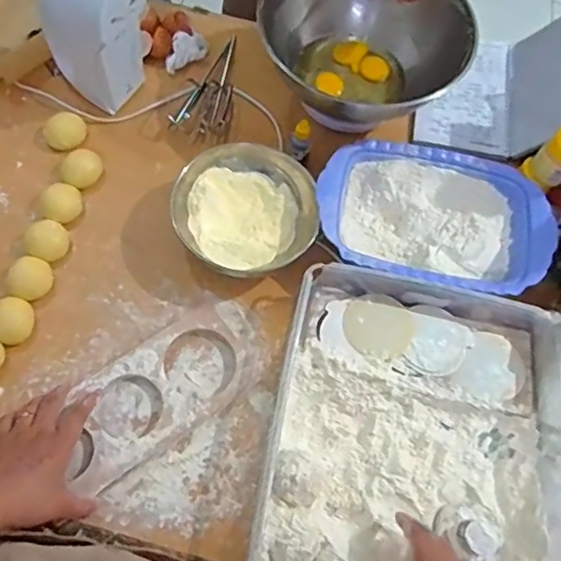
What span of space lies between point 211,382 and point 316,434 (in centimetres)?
12.8

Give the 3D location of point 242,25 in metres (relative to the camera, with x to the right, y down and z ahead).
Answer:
(-0.059, -0.395, 0.883)

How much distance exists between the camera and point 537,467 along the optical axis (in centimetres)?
62.5

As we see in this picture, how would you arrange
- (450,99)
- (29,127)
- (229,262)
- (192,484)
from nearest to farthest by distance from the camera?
(192,484) → (229,262) → (29,127) → (450,99)

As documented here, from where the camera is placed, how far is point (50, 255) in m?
0.673

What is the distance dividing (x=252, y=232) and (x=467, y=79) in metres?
0.415

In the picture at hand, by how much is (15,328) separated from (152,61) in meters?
0.418

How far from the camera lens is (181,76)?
806mm

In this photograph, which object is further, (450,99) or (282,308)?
(450,99)

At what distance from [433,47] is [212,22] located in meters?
0.333

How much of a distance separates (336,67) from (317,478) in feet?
1.766

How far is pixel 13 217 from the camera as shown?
2.265 feet

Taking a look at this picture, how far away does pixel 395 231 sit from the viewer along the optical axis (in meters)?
0.726

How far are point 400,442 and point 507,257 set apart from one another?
256mm

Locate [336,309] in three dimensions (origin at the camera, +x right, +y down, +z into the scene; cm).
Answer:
(6.3, 3.3, 66.1)

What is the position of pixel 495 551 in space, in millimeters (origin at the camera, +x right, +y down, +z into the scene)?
(202, 256, 567)

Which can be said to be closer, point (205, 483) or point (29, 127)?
point (205, 483)

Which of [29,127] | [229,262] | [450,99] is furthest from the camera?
[450,99]

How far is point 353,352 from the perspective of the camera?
63.8cm

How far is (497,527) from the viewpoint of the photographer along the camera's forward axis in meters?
0.580

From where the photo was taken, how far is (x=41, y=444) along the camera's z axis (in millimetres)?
527

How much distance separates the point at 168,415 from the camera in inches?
23.98

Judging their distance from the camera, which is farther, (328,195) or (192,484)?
(328,195)
